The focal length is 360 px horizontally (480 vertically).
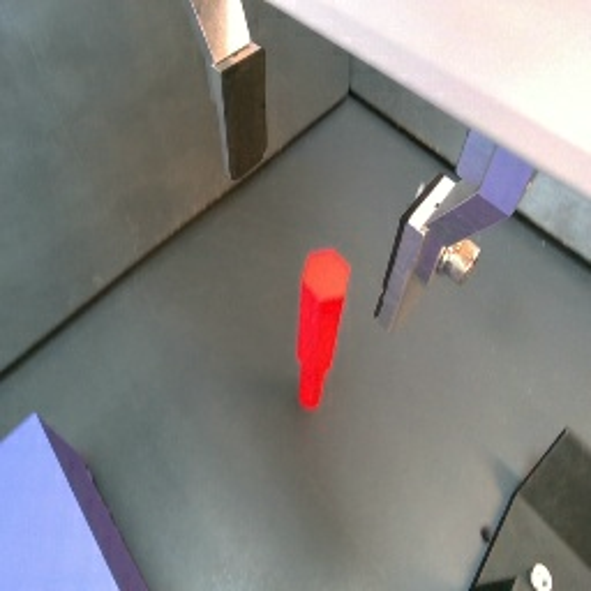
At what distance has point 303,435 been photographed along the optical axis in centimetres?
23.2

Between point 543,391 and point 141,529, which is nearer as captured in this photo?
point 141,529

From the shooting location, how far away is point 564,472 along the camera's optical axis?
0.653ft

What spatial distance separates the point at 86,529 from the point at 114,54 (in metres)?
0.239

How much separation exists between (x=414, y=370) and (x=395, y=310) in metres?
0.142

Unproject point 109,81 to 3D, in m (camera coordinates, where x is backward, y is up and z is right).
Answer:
(-0.262, 0.119, -0.131)

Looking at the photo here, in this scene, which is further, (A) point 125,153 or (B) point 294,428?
(A) point 125,153

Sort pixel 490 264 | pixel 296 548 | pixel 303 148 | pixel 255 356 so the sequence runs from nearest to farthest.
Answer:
pixel 296 548 → pixel 255 356 → pixel 490 264 → pixel 303 148

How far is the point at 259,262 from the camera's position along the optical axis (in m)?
0.293

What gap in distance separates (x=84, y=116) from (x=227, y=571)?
24.4 cm

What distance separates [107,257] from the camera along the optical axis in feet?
0.879

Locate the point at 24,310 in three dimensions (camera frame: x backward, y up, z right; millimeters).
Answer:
(-241, -6, -178)

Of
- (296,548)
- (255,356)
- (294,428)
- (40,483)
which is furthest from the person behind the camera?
(255,356)

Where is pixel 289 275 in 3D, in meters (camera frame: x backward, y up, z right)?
(-0.288, 0.013, 0.001)

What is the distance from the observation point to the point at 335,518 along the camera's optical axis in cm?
21.0

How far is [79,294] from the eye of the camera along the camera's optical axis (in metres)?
0.259

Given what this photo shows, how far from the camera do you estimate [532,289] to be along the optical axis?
288mm

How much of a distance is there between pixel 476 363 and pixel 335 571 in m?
0.146

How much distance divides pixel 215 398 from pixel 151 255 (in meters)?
0.112

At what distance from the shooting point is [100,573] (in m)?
0.148

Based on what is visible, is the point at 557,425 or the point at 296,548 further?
the point at 557,425

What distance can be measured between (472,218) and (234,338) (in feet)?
0.631

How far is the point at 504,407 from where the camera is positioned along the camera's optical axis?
0.797 ft
